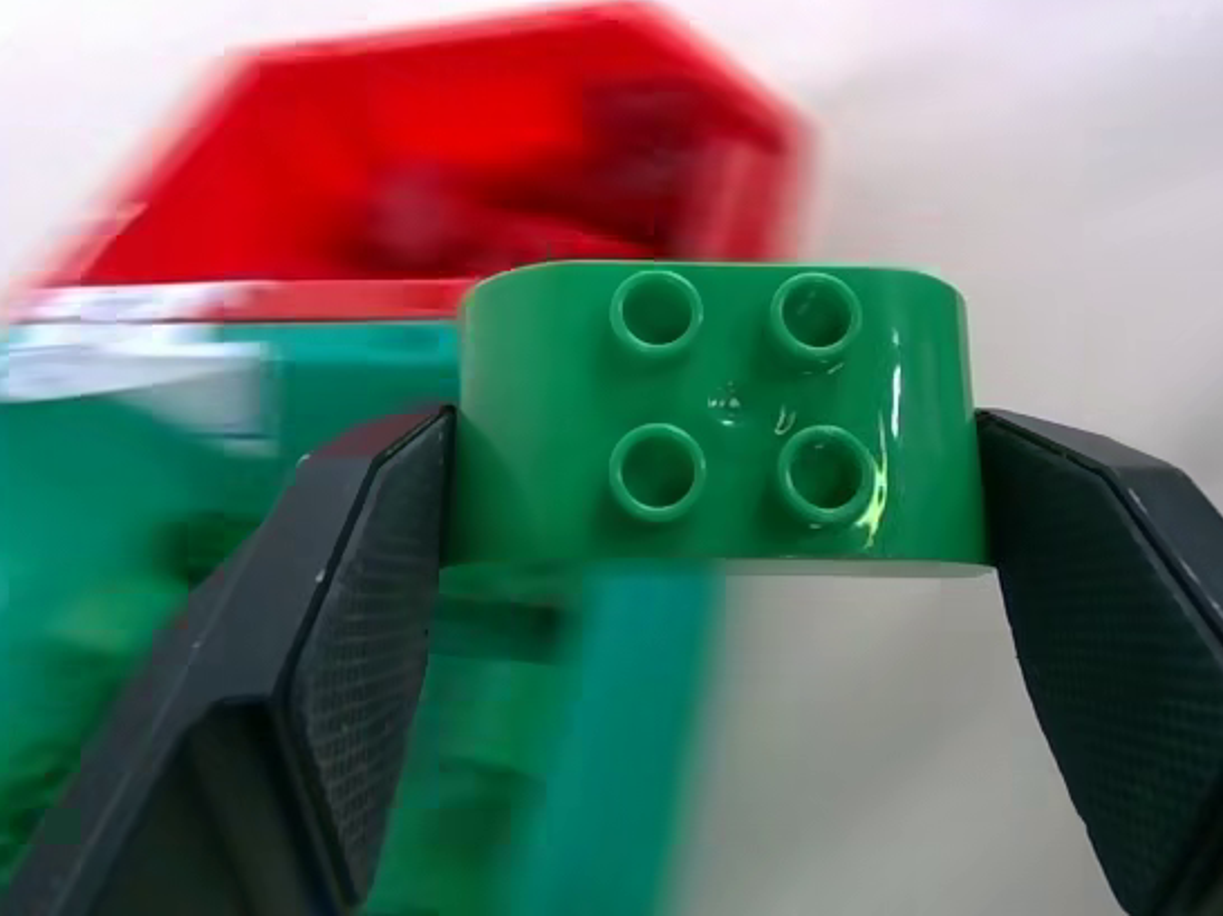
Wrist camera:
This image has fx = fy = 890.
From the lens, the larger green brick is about 3.6 inches away.
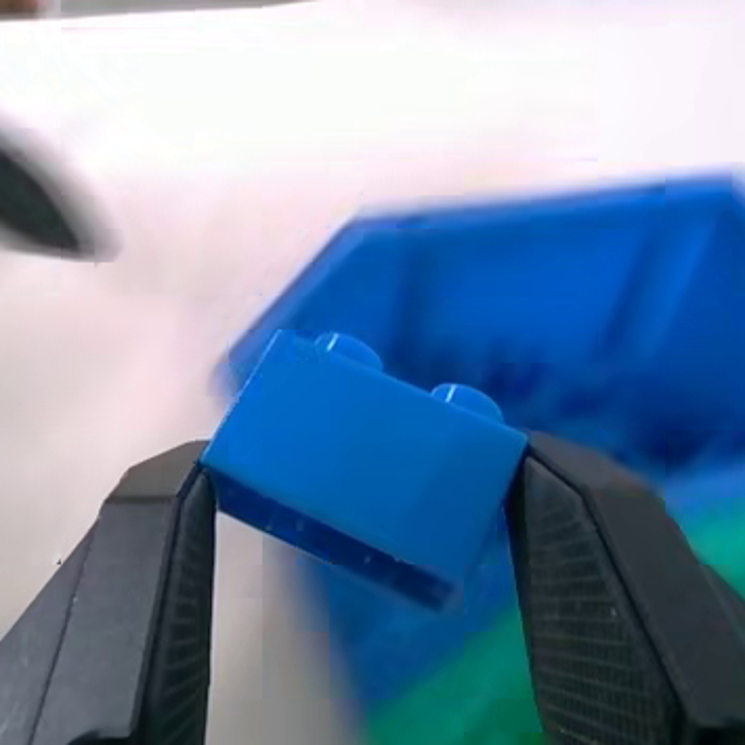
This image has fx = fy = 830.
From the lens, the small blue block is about 3.7 inches away.
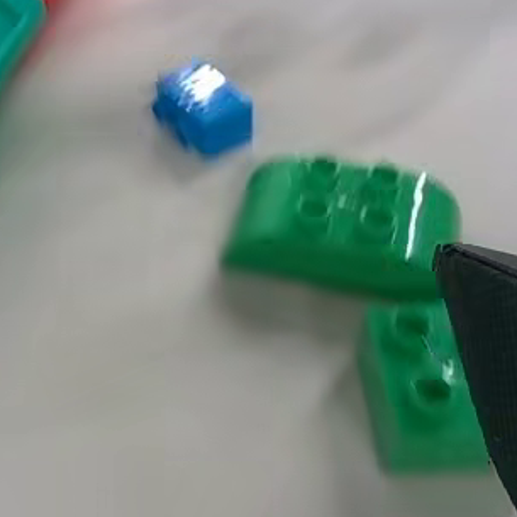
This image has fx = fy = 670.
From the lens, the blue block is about 8.9 inches away.
